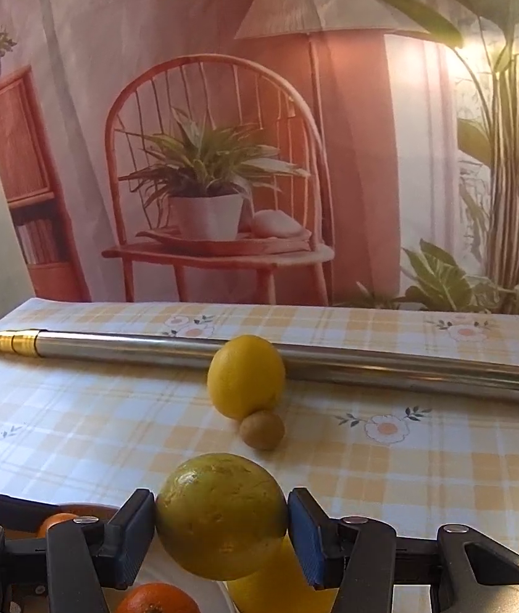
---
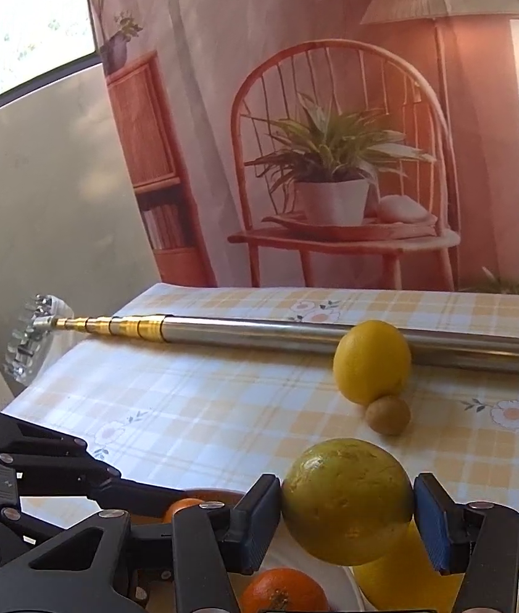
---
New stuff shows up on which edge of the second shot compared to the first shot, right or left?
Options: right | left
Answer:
left
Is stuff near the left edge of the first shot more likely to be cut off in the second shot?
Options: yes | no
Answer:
no
